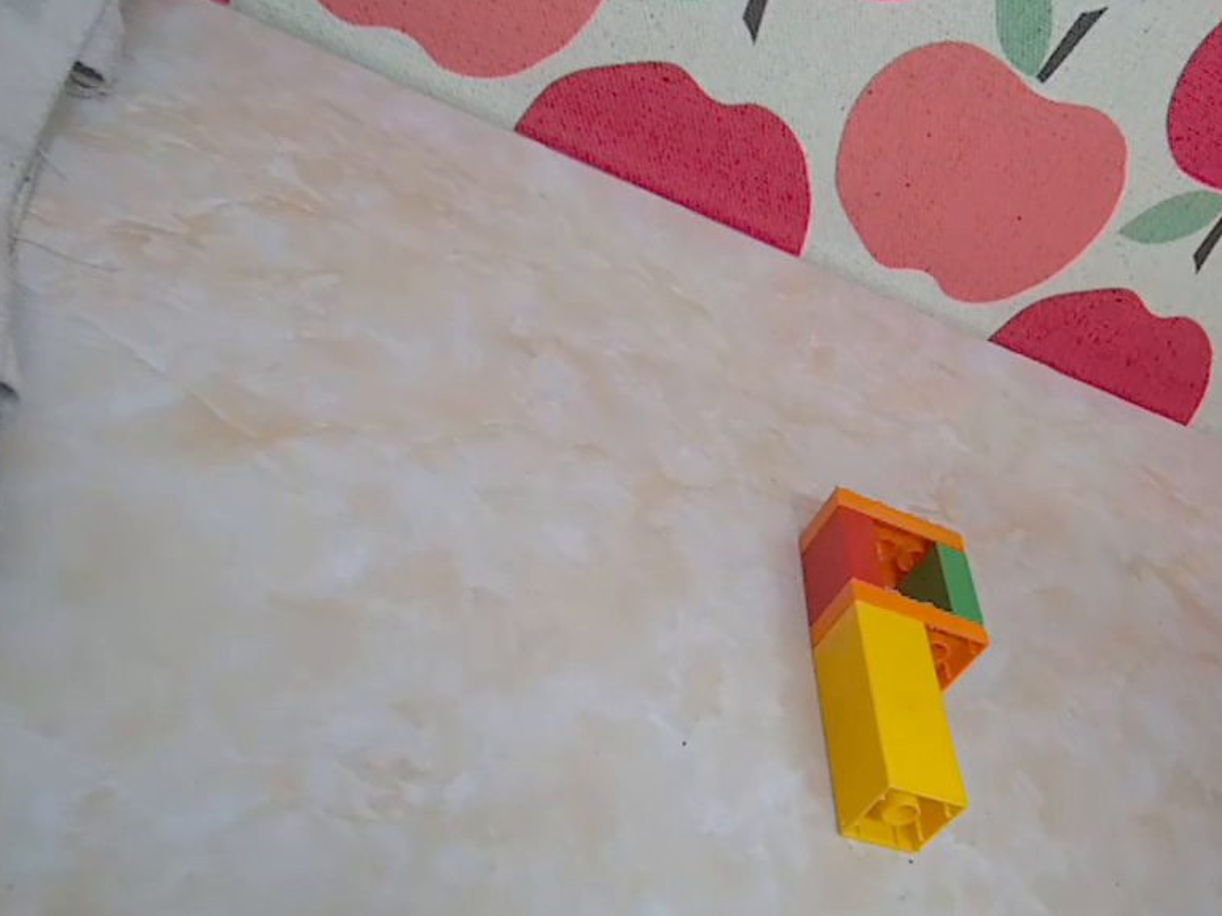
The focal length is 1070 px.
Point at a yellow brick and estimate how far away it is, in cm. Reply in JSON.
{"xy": [893, 759], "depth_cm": 35.9}
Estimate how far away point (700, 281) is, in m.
0.559
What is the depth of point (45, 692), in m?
0.275
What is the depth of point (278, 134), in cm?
46.6
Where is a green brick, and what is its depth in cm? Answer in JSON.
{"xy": [934, 585], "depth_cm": 44.5}
